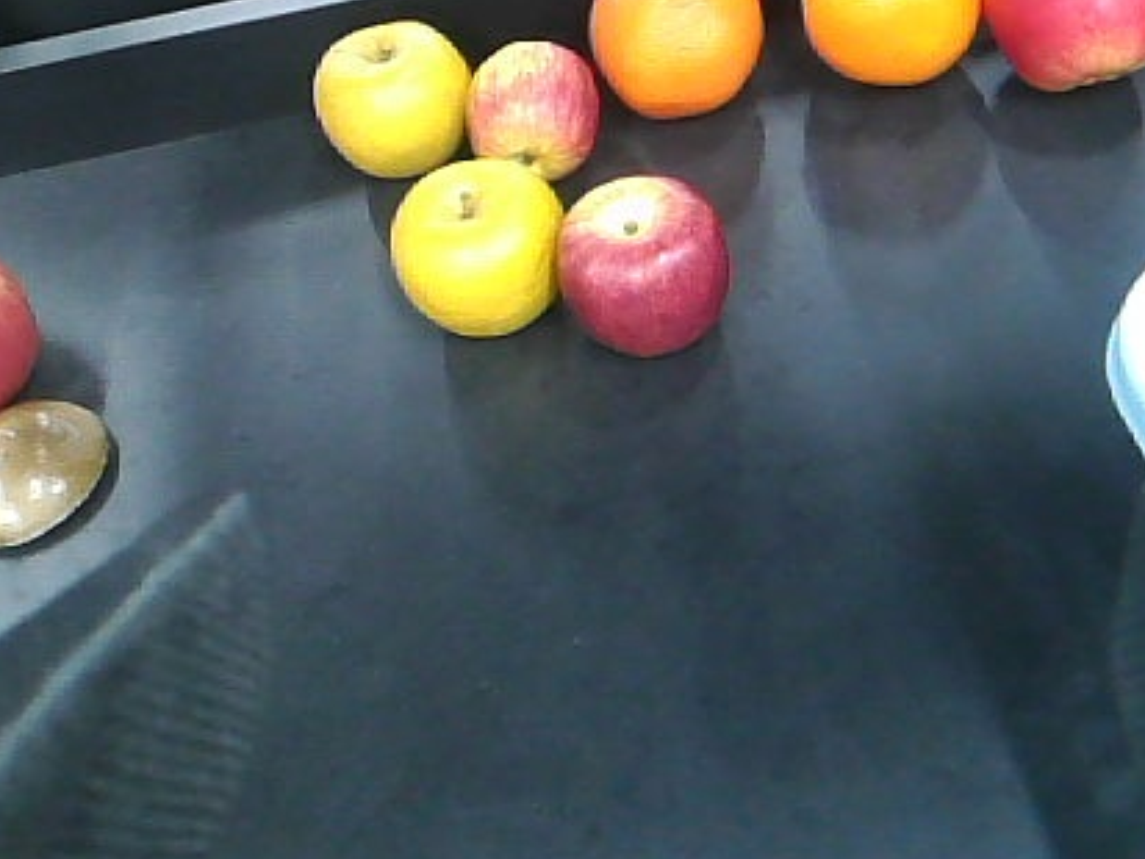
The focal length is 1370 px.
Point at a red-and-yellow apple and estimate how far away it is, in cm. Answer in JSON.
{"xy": [536, 98], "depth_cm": 67.6}
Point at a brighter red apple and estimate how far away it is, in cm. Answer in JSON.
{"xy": [639, 245], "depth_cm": 58.8}
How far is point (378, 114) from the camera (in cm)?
68.4
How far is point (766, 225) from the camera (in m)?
0.675
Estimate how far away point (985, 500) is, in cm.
55.2
